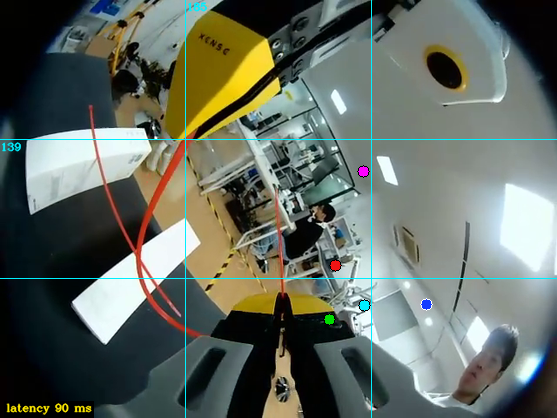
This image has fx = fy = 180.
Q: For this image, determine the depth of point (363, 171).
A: 470 centimeters
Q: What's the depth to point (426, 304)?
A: 277 centimeters
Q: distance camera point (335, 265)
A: 283 centimeters
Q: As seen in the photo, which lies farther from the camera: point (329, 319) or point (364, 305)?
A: Point (364, 305)
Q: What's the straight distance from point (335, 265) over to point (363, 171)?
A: 310 centimeters
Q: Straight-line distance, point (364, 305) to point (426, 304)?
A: 185 centimeters
